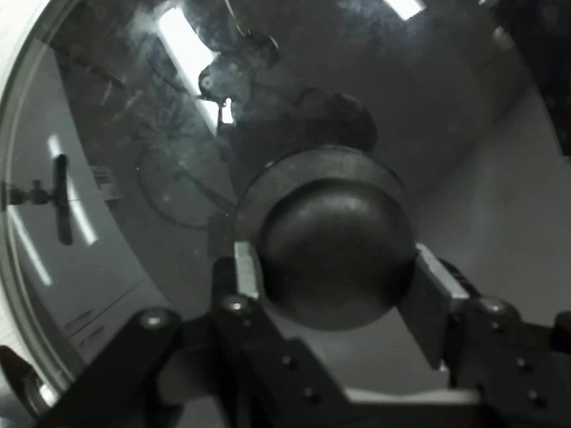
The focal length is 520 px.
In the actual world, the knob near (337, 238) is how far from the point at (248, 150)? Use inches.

About 2.7 inches apart.

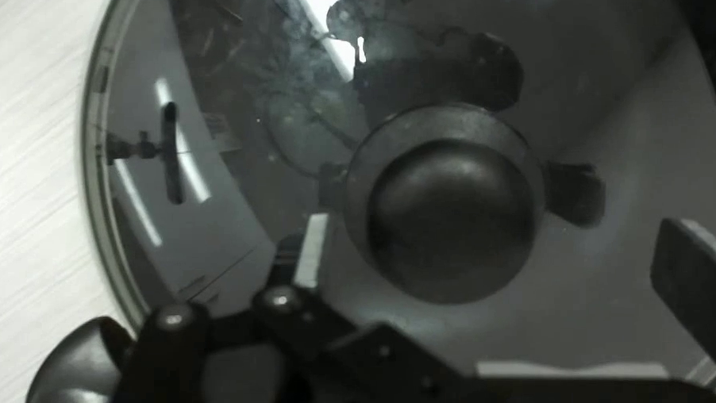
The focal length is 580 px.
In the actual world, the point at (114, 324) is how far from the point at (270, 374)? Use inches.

About 6.5 inches apart.

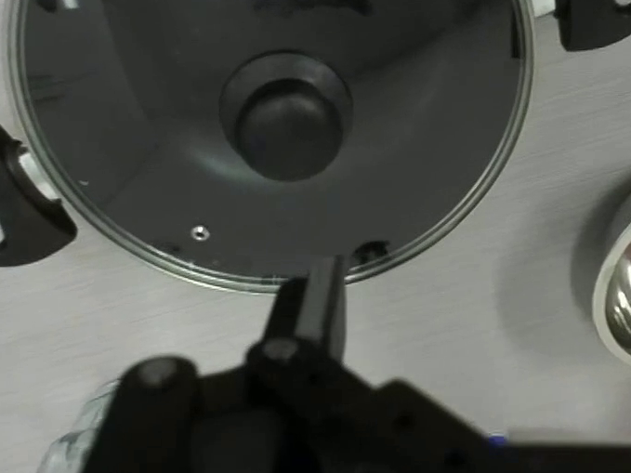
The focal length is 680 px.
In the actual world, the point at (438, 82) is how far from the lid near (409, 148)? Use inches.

About 1.6 inches apart.

